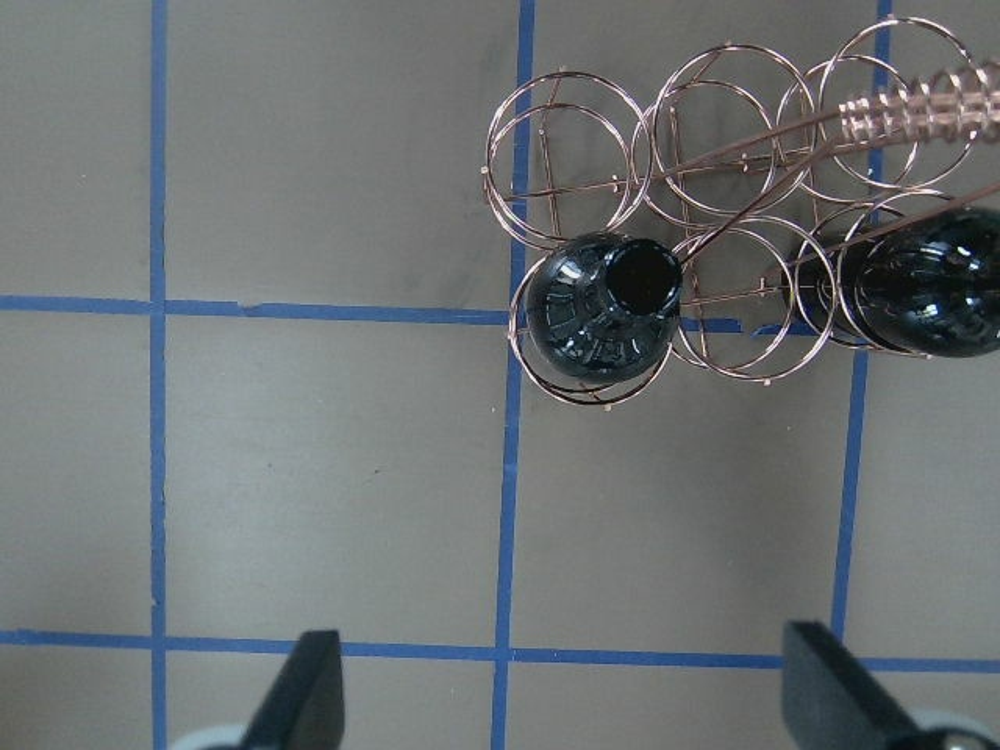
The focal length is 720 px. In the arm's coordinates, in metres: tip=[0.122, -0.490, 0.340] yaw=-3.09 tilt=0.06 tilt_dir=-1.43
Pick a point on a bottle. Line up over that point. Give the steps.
Bottle: at (585, 335)
Spot straight below the gripper: (525, 440)
Offset right in the picture ≈ 0.023 m
Offset up in the picture ≈ 0.070 m
Picture right, in the arm's axes = (cos(yaw), sin(yaw)) = (cos(-3.09), sin(-3.09)) = (-0.999, -0.052)
Picture up, in the arm's axes = (-sin(yaw), cos(yaw)) = (0.052, -0.999)
Move = offset right × picture right + offset up × picture up = 0.023 × (-0.999, -0.052) + 0.070 × (0.052, -0.999) = (-0.019, -0.071) m
Target = tip + move = (0.122, -0.490) + (-0.019, -0.071) = (0.103, -0.561) m
Length of the move = √((-0.019)² + (-0.071)²) = 0.073 m
Already lined up (within 0.02 m)? 0.073 ≥ 0.02, so no
